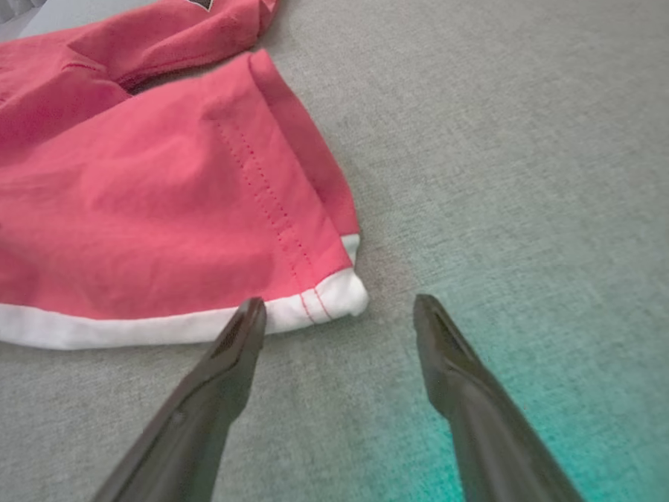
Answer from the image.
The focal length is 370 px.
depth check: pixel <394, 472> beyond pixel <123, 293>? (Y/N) N
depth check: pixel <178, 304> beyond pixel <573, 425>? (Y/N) Y
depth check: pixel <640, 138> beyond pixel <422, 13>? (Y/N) N
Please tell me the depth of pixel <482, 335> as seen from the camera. 4.1 in
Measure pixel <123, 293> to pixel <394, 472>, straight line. 3.7 in
